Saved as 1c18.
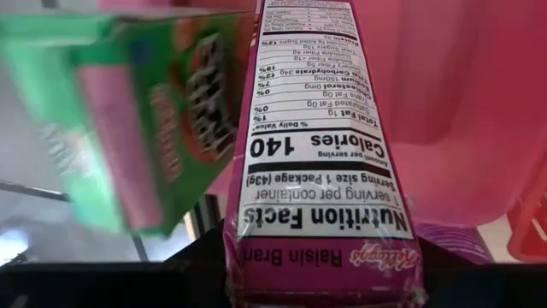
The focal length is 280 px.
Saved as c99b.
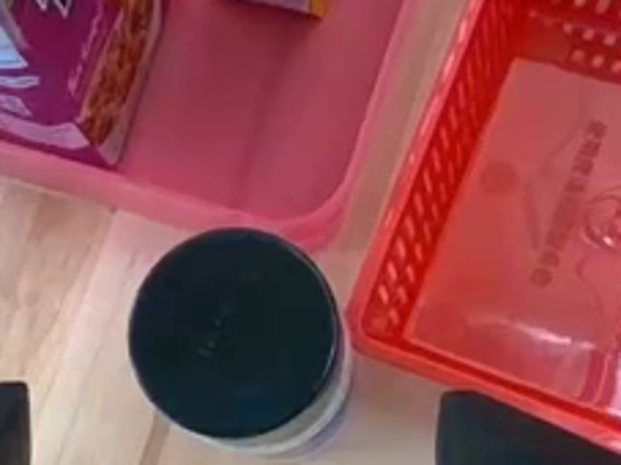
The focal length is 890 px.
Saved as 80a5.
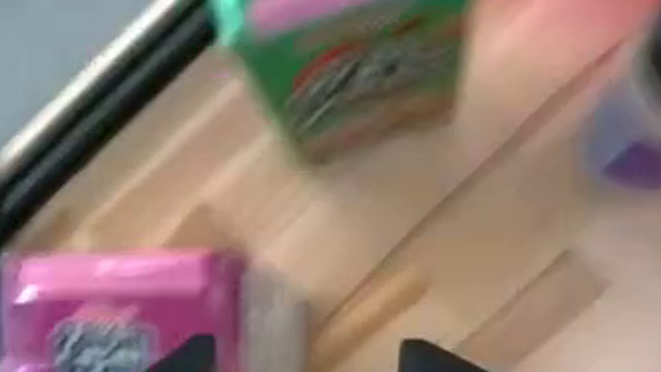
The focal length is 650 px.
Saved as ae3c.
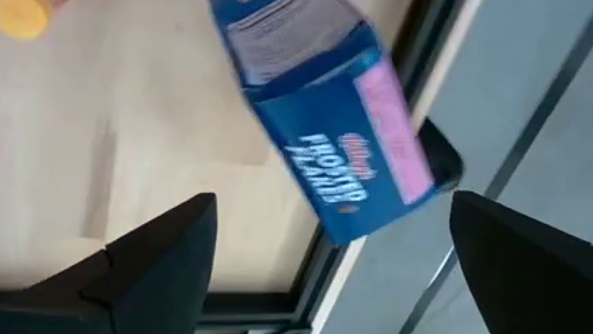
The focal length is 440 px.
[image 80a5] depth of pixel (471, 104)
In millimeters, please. 299 millimeters
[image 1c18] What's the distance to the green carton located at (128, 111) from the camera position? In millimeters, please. 77 millimeters
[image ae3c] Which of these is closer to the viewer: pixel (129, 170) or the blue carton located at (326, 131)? the blue carton located at (326, 131)
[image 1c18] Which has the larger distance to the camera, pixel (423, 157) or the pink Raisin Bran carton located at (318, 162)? pixel (423, 157)
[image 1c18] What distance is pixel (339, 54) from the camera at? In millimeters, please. 92 millimeters
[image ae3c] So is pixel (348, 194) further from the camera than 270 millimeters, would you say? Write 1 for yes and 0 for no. 0
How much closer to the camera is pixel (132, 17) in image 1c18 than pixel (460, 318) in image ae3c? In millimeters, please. 2017 millimeters
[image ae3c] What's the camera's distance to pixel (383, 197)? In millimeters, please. 139 millimeters
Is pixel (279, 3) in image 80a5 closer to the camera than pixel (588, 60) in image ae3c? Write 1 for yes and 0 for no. 1
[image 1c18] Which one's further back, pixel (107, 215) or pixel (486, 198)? pixel (486, 198)
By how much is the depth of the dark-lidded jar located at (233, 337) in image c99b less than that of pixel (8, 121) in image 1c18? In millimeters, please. 1311 millimeters
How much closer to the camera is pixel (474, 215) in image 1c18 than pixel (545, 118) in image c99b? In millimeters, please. 123 millimeters
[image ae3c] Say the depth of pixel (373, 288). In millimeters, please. 1799 millimeters
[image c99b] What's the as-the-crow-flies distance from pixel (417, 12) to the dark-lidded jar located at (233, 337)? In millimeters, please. 180 millimeters
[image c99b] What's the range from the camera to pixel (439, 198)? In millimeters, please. 280 millimeters
